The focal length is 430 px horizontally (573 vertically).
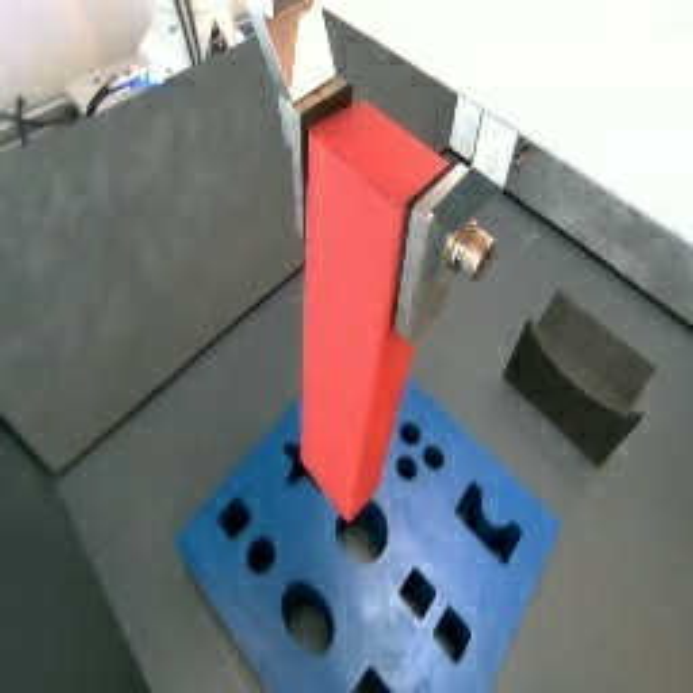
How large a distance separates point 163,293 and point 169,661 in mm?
265

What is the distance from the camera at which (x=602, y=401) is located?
0.40m

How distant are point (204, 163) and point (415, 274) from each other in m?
0.41

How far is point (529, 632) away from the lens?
1.190 feet

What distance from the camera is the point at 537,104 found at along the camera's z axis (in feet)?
0.23

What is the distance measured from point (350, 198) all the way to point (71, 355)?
0.39 meters

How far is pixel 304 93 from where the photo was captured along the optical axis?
0.428ft

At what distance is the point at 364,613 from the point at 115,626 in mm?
205

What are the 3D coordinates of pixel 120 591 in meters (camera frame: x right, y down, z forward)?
(-0.189, 0.158, 0.364)

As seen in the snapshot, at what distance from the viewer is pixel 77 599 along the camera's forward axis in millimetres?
326

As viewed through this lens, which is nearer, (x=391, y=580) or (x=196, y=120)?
(x=391, y=580)

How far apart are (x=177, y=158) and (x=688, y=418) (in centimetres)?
60.5

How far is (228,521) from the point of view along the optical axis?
36.9cm

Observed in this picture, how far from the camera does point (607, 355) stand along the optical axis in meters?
0.48

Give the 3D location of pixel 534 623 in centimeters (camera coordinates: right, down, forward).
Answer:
(17.1, 18.0, 36.6)

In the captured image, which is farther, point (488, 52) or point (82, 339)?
point (82, 339)

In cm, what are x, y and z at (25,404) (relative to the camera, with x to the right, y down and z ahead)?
(-28.9, 3.8, 38.8)

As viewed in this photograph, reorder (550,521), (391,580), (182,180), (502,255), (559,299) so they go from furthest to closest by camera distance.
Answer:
(502,255), (559,299), (182,180), (550,521), (391,580)

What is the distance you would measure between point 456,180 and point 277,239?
43.2 centimetres

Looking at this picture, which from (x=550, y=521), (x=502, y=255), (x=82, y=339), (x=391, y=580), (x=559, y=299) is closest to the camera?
(x=391, y=580)

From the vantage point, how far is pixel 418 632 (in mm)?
314

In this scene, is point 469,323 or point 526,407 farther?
point 469,323

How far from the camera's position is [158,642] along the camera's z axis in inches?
13.67
